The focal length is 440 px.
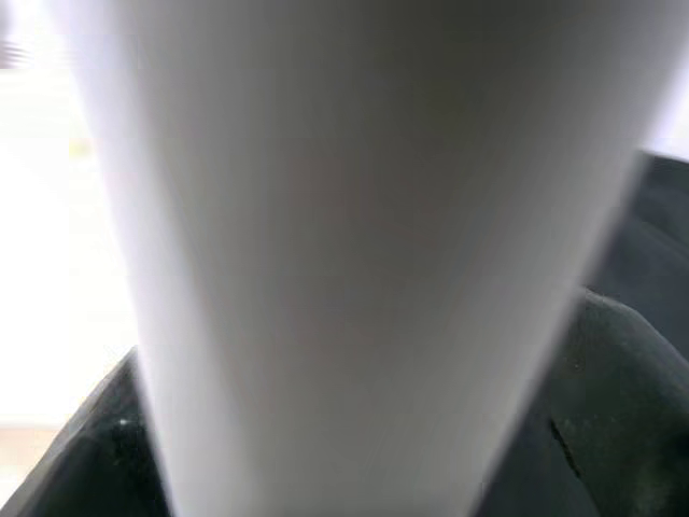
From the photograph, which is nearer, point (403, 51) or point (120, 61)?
point (403, 51)

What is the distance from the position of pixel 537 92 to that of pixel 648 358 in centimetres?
4.0

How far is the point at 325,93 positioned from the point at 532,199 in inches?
2.05

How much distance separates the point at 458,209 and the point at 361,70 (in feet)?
0.065

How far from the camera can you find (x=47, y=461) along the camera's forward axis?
5.9 centimetres

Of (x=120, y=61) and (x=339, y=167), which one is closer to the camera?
(x=339, y=167)

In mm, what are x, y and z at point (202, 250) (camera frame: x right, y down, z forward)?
(-19, 0, 57)

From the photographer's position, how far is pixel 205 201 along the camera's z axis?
0.056m

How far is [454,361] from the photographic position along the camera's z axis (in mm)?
60

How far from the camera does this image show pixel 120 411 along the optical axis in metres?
0.061

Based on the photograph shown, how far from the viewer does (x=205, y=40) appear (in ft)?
0.159

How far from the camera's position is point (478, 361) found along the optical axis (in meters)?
0.063

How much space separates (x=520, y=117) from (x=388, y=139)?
0.76 inches

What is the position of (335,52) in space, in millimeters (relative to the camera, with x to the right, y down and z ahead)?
(-1, -21, 46)

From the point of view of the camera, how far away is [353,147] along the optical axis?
49 millimetres

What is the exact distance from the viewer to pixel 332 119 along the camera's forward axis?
4.8 centimetres

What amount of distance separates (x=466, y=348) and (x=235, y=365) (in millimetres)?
32

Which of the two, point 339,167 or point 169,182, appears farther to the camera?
point 169,182

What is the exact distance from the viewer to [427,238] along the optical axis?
0.052m

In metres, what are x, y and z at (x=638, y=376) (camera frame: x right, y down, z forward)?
(0.041, 0.017, 0.060)
